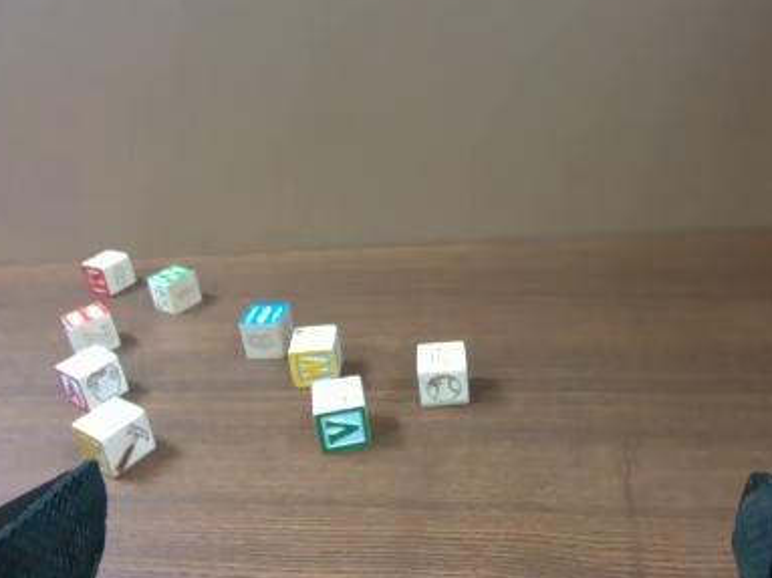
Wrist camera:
<question>Ignore everything else; how wide is the green-faced cube @ <339, 413>?</question>
<answer>2.8 centimetres.</answer>
<question>Planning a pinch grasp on the small wooden cube @ <111, 429>: how wide is it?</question>
<answer>4.1 centimetres.</answer>
<question>How long is the green-faced cube @ <339, 413>?</question>
<answer>4.0 centimetres.</answer>
